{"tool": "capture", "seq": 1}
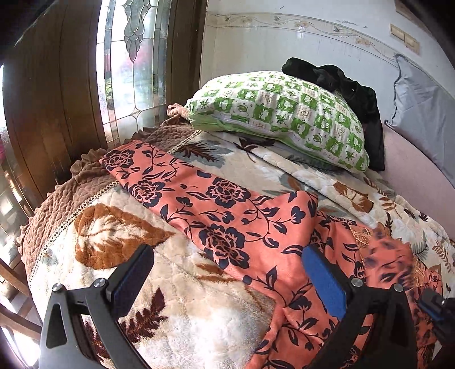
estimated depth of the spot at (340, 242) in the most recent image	24.1 centimeters
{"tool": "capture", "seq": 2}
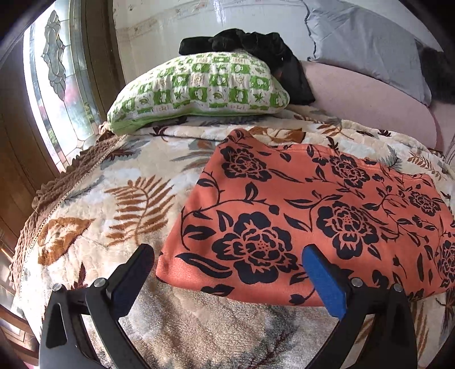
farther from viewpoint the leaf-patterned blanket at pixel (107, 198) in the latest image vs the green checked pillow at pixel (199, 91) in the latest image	the green checked pillow
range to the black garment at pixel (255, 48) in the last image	40.7 centimeters
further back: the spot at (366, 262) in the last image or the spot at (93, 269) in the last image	the spot at (93, 269) in the last image
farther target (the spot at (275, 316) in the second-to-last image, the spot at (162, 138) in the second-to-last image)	the spot at (162, 138) in the second-to-last image
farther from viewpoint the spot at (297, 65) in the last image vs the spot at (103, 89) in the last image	the spot at (103, 89) in the last image
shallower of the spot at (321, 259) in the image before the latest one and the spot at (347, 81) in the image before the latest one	the spot at (321, 259) in the image before the latest one
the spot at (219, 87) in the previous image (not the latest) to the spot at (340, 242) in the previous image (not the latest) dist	45.5 centimeters
